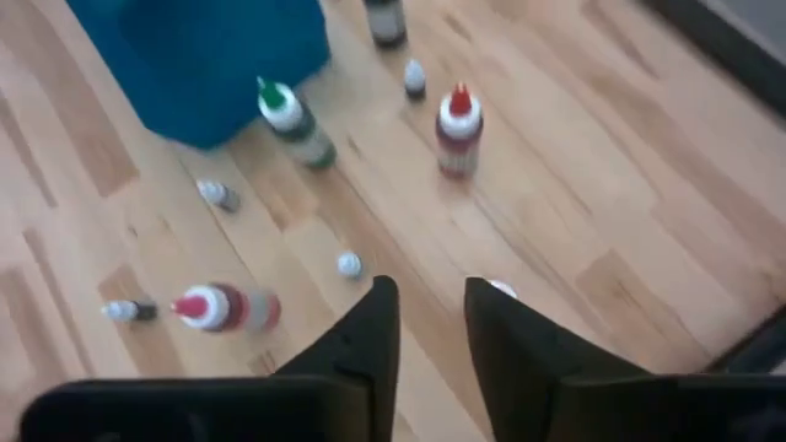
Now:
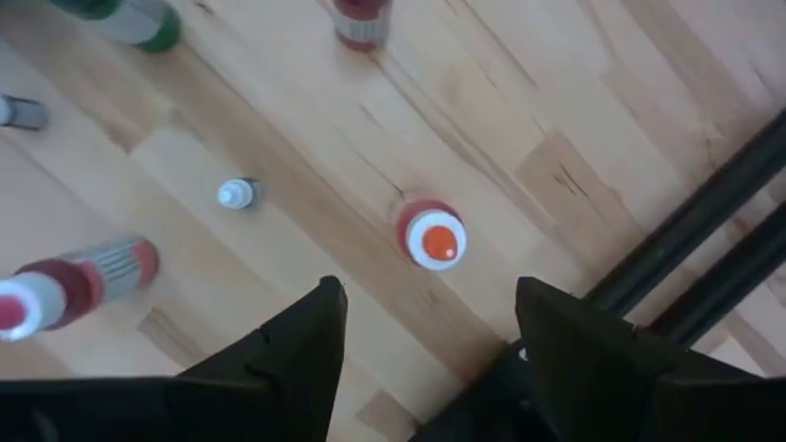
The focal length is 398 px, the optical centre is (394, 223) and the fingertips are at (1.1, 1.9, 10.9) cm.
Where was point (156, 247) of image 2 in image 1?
[280, 303]
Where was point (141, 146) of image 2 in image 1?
[292, 230]
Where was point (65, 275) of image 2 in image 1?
[231, 297]
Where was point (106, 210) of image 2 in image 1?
[256, 271]
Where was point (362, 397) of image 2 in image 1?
out of view
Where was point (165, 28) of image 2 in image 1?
[327, 156]
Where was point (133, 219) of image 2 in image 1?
[271, 279]
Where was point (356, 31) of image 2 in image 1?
[452, 163]
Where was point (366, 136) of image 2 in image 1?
[452, 241]
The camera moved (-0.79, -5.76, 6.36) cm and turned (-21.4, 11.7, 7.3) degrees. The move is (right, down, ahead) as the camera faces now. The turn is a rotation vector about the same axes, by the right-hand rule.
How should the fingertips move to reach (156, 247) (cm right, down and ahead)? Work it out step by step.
Match in image 1: (280, 303)
Lens distortion: small
Without the rotation = (280, 303) rotated by (21.4, -11.7, -7.3) degrees = (189, 173)
Disparity in y = 173 - 247 = -74 px
Pixels from centre = 173 - 223 = -50 px
Depth = (focal length * move down - pixels from centre * move ahead) / disparity = (398 * (-5.76) - (-50) * 6.36) / (-74) = (-2292.48 - (-318)) / (-74) = -1974.48 / (-74) = 26.7 cm
Right of the camera ≈ -16.2 cm
Down from the camera ≈ 1.6 cm
Offset = (right, down, depth) - fingertips = (-16.2, 1.6, 26.7) - (1.1, 1.9, 10.9) = (-17.3, -0.3, 15.8) cm
Between the fingers? no
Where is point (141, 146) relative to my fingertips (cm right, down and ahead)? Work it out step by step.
Match in image 1: (292, 230)
Lens distortion: small
Without the rotation = (292, 230) rotated by (21.4, -11.7, -7.3) degrees = (180, 90)
Disparity in y = 90 - 146 = -56 px
Pixels from centre = 90 - 223 = -133 px
Depth = (focal length * move down - pixels from centre * move ahead) / disparity = (398 * (-5.76) - (-133) * 6.36) / (-56) = (-2292.48 - (-845.88)) / (-56) = -1446.6 / (-56) = 25.8 cm
Right of the camera ≈ -16.6 cm
Down from the camera ≈ -5.0 cm
Offset = (right, down, depth) - fingertips = (-16.6, -5.0, 25.8) - (1.1, 1.9, 10.9) = (-17.7, -6.9, 14.9) cm
Between the fingers? no
